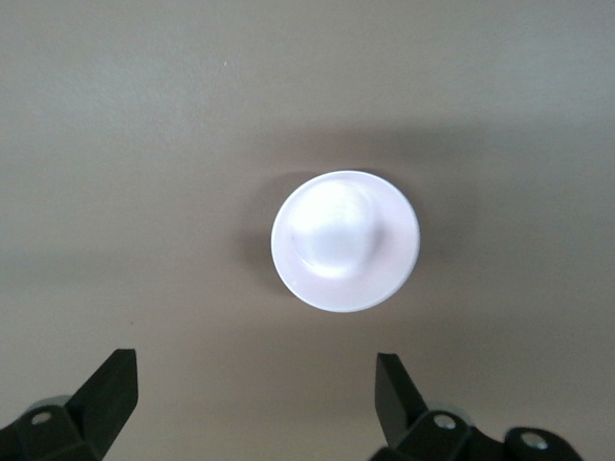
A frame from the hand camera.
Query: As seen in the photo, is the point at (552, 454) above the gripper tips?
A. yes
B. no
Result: B.
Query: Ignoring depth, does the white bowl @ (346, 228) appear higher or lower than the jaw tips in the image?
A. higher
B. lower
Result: A.
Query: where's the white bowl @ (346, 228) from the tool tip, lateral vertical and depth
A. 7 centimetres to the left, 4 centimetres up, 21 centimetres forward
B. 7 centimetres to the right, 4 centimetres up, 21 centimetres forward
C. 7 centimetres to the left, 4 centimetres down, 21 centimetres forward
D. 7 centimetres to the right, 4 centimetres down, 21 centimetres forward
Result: B.
